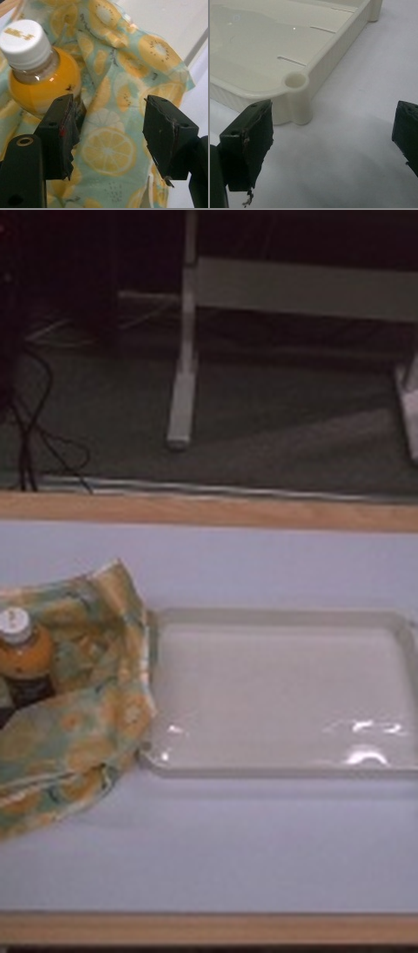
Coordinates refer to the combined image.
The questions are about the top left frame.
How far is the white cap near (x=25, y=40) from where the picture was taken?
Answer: 114 mm
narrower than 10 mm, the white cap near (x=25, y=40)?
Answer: No
